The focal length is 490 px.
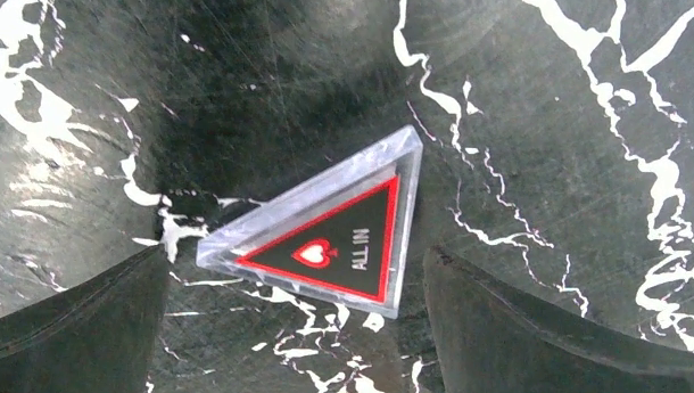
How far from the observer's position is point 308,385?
210 mm

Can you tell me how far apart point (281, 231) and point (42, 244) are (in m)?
0.071

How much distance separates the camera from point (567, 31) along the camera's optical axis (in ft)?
0.404

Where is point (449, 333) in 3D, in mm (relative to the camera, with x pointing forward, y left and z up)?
(127, -26, -34)

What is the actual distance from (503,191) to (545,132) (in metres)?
0.022

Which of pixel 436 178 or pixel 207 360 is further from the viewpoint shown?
pixel 207 360

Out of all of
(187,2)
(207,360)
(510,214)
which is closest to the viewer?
(187,2)

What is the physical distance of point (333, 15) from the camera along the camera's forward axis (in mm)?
110

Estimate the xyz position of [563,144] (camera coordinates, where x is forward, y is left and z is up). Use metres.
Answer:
(0.146, -0.061, 0.015)

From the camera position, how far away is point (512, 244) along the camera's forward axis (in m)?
0.171

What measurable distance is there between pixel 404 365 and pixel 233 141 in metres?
0.131

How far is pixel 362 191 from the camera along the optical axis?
14.2 cm

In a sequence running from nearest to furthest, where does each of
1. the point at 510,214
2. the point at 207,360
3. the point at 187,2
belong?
1. the point at 187,2
2. the point at 510,214
3. the point at 207,360

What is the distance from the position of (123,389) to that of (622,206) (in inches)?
6.21

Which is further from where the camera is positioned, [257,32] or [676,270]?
[676,270]

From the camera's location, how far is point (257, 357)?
191 millimetres

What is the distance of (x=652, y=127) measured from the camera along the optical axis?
148 mm

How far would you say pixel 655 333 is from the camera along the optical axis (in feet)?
0.738

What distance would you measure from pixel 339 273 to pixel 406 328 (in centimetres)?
4.8

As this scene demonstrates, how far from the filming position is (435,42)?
0.390 feet

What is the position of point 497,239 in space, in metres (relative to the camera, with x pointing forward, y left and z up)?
(0.169, -0.049, -0.014)

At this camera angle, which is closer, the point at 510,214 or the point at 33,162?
the point at 33,162

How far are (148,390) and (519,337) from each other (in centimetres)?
16.2
